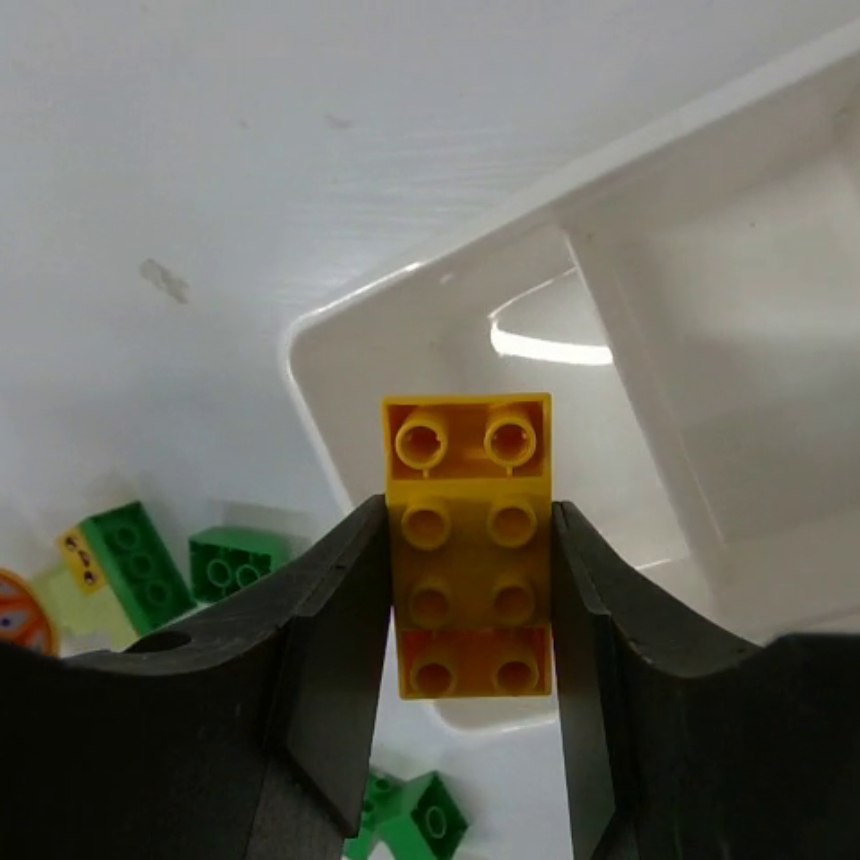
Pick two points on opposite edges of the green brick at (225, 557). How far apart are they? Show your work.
Physical span ≈ 4.4 cm
Edge pixels: (192, 574), (274, 534)
Span in the image = √((274 − 192)² + (574 − 534)²) = 91 px
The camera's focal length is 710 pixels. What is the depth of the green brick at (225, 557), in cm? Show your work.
Distance from the camera = focal length × physical span / span in the image = 710 × 4.4 / 91 = 34.3 cm
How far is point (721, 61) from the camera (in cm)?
24.5
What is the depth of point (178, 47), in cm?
31.0
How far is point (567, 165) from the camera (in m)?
0.27
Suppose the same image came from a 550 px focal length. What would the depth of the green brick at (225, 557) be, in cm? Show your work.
Distance from the camera = focal length × physical span / span in the image = 550 × 4.4 / 91 = 26.6 cm
